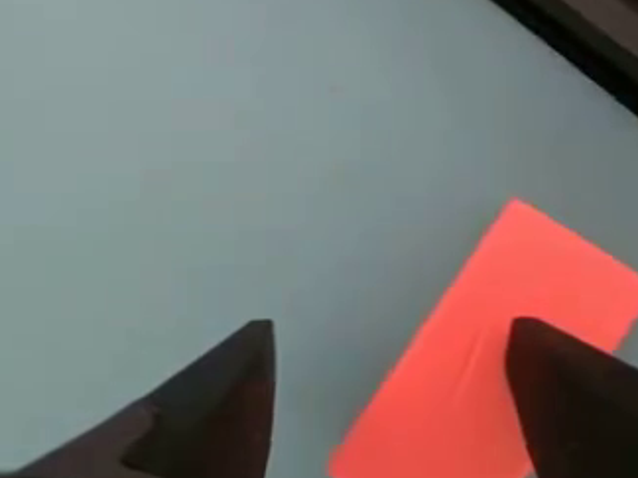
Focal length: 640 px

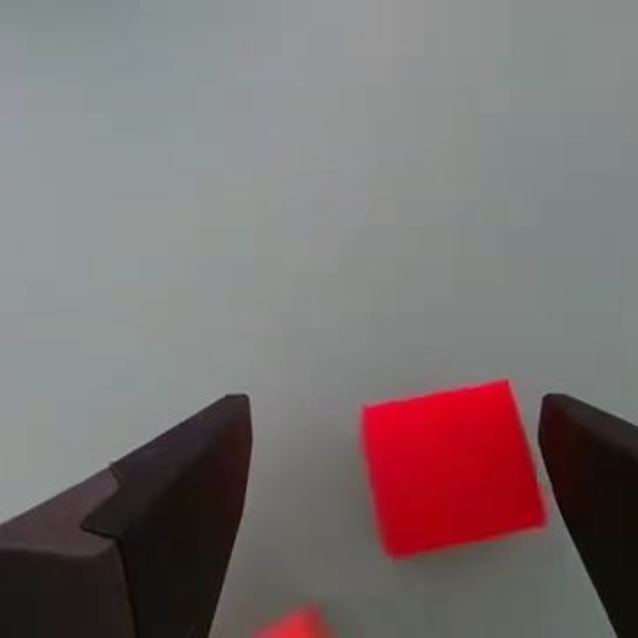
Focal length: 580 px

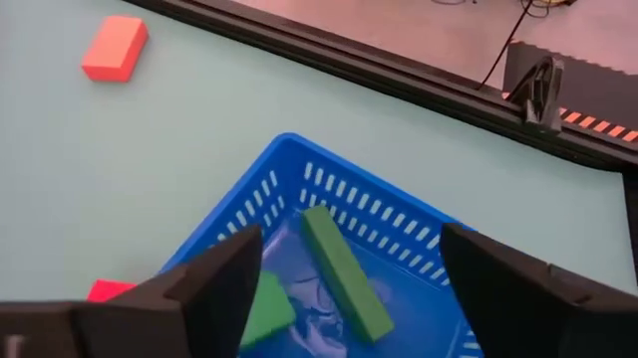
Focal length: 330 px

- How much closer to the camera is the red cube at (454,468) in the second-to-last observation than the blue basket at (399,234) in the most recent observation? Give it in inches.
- 2.7 inches
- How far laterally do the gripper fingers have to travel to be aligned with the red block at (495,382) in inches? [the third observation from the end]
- Right by 0.6 inches
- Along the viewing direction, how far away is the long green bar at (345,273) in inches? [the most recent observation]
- 6.5 inches
